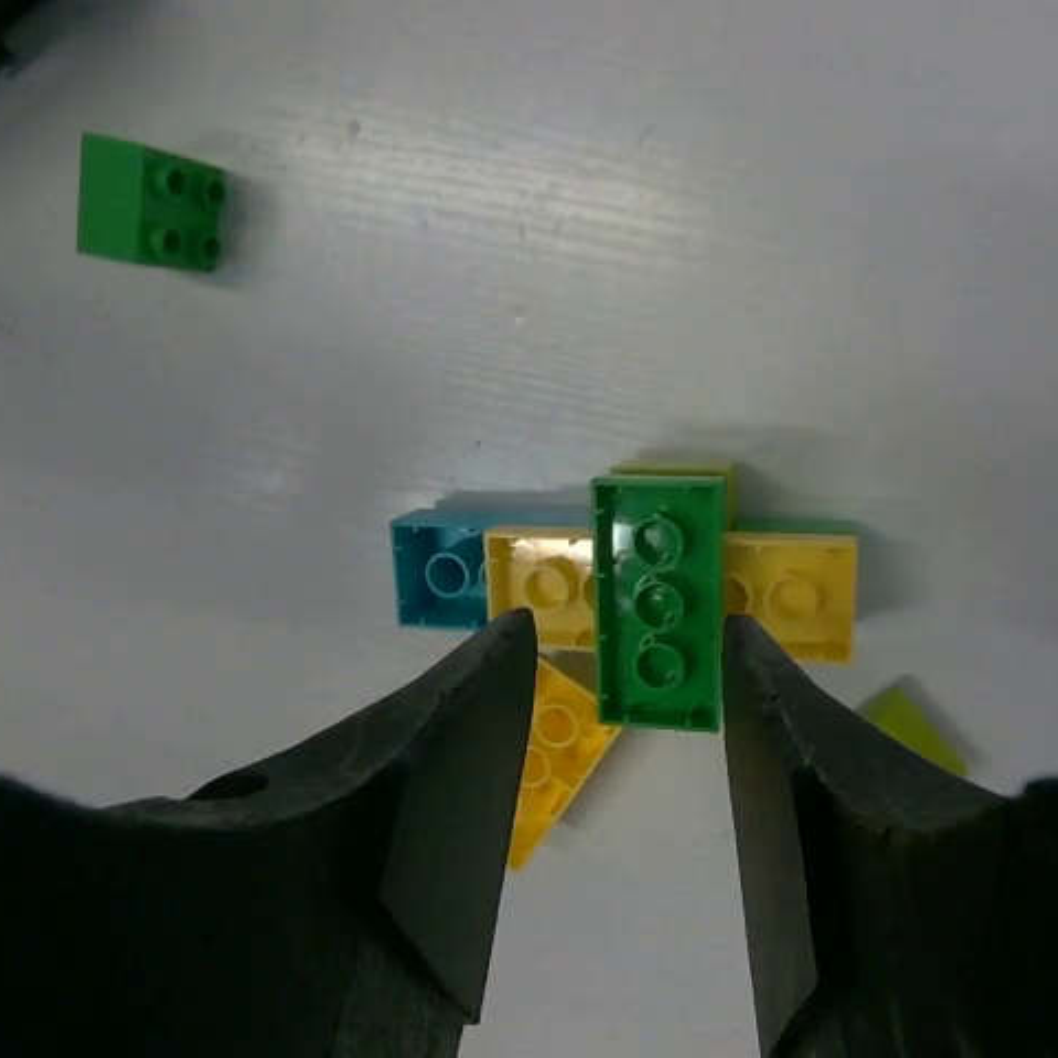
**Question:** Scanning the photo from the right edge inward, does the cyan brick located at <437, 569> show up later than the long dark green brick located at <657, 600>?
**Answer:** yes

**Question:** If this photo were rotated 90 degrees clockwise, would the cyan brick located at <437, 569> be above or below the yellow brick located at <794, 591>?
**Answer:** above

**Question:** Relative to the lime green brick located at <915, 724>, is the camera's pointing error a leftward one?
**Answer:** yes

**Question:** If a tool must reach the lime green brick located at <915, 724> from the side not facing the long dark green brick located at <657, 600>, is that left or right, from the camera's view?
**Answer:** right

